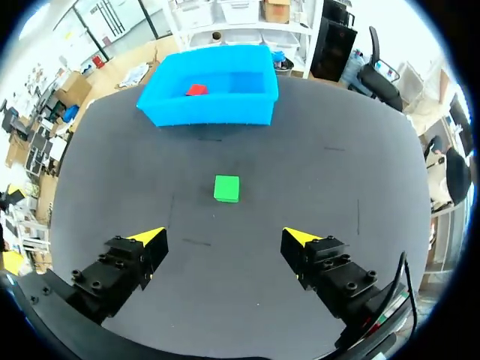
Estimate the distance that separates the red cube at column 197, row 89 and the green cube at column 227, row 185. Reply in plain English.
Answer:
They're about 18.9 cm apart.
Can you tell me which is farther away, the blue plastic box or the green cube at column 227, row 185? Reply in plain English.
Answer:
The blue plastic box lies farther out.
Depth of the red cube at column 197, row 89 from the viewer? Reply in plain English.
Answer:
Approximately 25.6 cm.
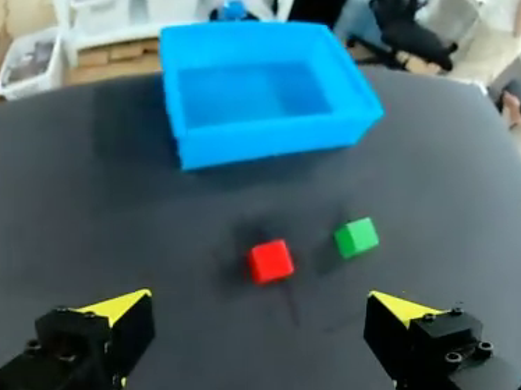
Estimate the distance that separates the green cube at column 355, row 237 and the red cube at column 269, row 258. Reply in plain English.
Answer:
They're about 9.2 cm apart.
Can you tell me which is farther away, the blue plastic box or the red cube at column 269, row 258? Reply in plain English.
Answer:
The blue plastic box lies farther out.
Depth of the green cube at column 355, row 237 from the viewer? Reply in plain English.
Answer:
Approximately 27.8 cm.
